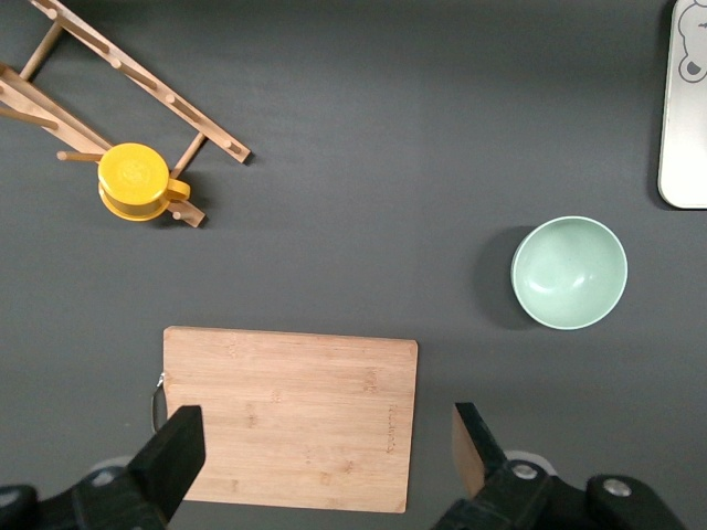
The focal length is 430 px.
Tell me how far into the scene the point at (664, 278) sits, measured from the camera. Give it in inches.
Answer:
21.8 inches
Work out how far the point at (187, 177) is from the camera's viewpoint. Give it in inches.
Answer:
21.6 inches
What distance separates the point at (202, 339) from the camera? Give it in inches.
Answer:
22.0 inches
